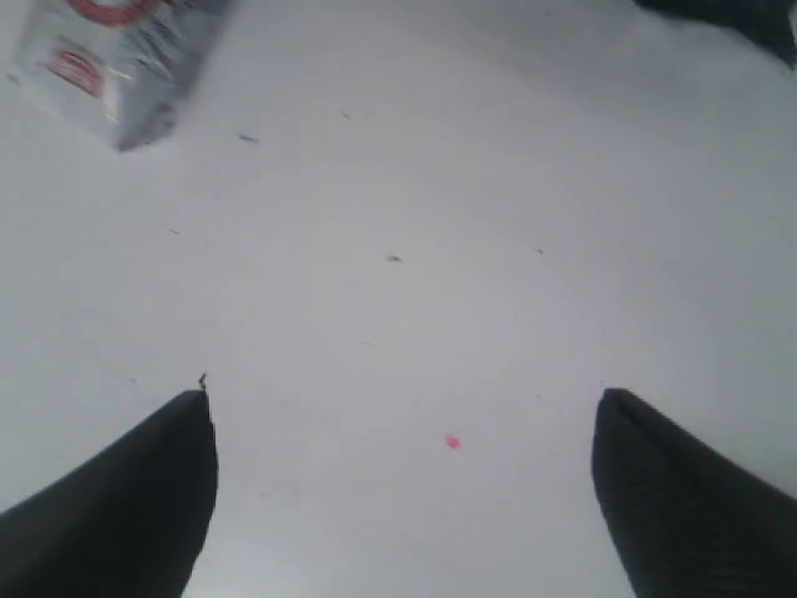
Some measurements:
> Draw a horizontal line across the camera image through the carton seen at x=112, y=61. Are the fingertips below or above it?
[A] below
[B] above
A
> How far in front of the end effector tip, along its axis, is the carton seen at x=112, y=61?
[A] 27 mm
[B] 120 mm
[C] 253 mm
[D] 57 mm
B
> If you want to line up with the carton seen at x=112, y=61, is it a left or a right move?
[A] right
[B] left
B
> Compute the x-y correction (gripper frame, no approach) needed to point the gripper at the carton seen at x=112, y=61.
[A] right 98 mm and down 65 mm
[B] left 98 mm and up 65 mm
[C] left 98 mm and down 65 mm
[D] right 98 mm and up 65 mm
B
